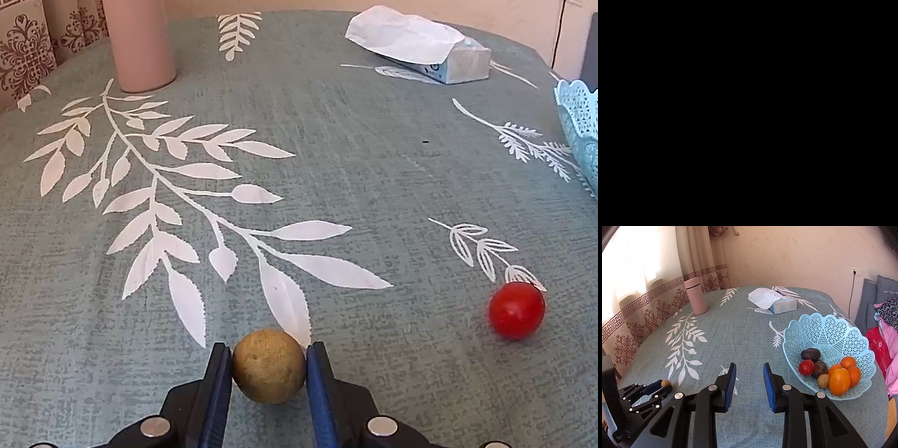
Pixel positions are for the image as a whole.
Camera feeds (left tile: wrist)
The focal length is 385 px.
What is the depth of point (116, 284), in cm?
17.8
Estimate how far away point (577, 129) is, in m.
0.195
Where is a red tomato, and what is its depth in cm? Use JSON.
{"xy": [517, 310], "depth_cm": 12.8}
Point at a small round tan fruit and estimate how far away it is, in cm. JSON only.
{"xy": [270, 367], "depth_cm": 11.3}
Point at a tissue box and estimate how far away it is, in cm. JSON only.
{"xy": [422, 45], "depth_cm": 33.3}
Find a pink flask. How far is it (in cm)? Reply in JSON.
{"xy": [137, 18], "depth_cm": 31.0}
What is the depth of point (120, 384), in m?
0.139
